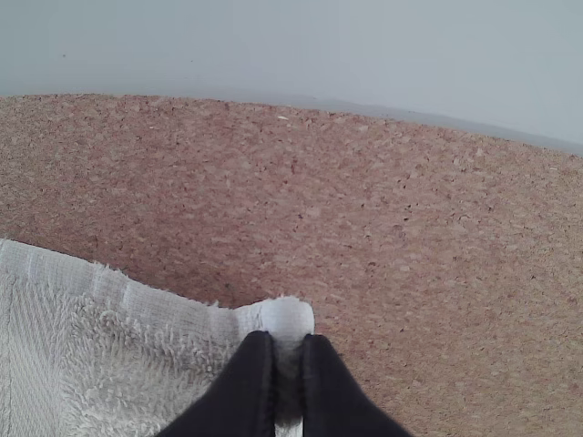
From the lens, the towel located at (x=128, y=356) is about 10.7 centimeters away.
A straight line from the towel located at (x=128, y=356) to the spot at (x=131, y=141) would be 5.1 centimeters long.
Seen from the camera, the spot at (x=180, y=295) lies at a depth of 11.0 centimeters.
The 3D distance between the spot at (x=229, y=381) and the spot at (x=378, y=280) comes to 4.8 centimeters.
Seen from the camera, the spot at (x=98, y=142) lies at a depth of 11.5 centimeters.
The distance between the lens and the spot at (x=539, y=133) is 11.3 centimeters.
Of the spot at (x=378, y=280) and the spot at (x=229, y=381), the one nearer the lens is the spot at (x=229, y=381).
